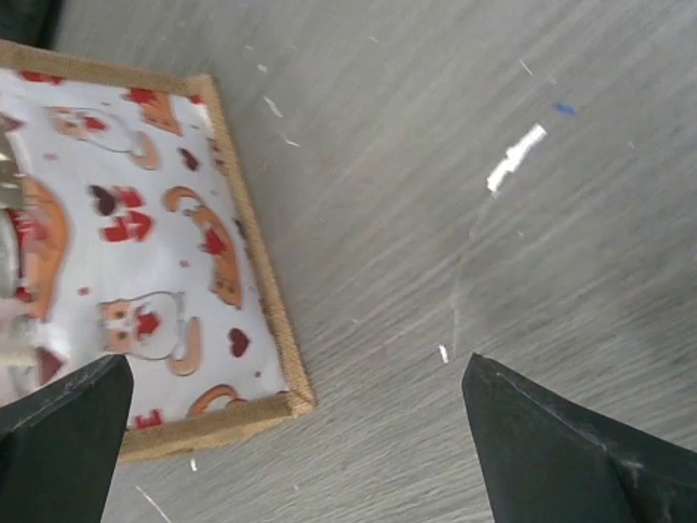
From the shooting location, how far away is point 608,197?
0.23m

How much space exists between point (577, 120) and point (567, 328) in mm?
81

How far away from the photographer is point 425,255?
280 millimetres

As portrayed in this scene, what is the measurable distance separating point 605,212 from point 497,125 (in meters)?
0.06

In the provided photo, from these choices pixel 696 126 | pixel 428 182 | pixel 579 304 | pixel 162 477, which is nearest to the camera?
pixel 696 126

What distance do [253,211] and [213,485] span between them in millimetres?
195

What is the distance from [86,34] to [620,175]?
17.18 inches

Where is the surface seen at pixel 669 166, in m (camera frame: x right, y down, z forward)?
(0.113, -0.033, 0.216)

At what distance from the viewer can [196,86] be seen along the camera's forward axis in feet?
1.22

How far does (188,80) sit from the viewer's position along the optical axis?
373 millimetres

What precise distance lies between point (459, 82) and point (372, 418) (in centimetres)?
16.9

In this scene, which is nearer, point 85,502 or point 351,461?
point 85,502

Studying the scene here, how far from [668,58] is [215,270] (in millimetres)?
226

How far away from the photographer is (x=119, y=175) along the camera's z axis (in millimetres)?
285

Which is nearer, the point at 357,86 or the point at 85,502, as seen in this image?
the point at 85,502

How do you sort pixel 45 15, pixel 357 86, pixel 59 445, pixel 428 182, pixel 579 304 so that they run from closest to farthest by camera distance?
pixel 59 445
pixel 579 304
pixel 428 182
pixel 357 86
pixel 45 15

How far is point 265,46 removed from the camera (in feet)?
1.13

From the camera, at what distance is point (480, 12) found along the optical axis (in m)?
0.26

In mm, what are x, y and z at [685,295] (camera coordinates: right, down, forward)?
(119, 12, 213)

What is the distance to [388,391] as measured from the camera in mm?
295

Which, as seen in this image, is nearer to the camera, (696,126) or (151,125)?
(696,126)

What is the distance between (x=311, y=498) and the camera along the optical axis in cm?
33.2

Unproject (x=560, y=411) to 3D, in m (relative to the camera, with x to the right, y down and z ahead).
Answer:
(0.038, 0.027, 0.105)
